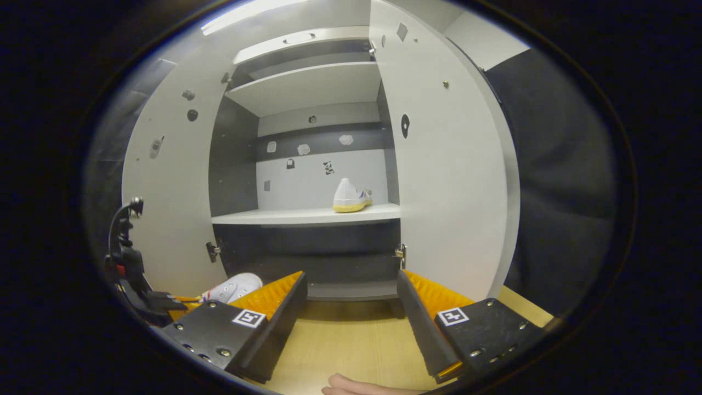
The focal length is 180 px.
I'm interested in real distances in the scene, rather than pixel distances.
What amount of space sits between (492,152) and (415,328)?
13.8cm

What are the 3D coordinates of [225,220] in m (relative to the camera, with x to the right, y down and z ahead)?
(-0.314, 0.052, 0.355)

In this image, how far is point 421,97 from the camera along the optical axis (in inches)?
6.46

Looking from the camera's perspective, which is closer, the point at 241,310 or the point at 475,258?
the point at 241,310

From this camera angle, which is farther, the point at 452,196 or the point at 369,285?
the point at 369,285

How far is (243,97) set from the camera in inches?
16.37

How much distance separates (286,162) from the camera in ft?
1.997

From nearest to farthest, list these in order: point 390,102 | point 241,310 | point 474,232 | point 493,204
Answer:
point 241,310 → point 493,204 → point 474,232 → point 390,102

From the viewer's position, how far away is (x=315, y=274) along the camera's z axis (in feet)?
1.507

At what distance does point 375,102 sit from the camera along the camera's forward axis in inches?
22.77

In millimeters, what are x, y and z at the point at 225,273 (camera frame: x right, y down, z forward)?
(-361, 233, 368)

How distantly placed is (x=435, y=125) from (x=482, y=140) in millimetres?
77

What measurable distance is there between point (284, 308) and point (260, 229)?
0.593 m

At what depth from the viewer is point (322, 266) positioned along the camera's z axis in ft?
1.647

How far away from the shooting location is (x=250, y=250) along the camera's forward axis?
0.525 metres

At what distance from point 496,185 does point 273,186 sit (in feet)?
2.176

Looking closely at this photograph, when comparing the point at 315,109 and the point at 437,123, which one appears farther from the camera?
the point at 315,109

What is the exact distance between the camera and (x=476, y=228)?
0.108 meters

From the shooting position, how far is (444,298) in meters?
0.086

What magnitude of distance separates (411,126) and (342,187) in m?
0.200

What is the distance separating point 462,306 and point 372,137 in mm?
616

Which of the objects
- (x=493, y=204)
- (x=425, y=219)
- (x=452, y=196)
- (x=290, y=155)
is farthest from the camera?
(x=290, y=155)

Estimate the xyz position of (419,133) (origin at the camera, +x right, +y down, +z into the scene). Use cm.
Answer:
(8.7, -10.0, 19.9)
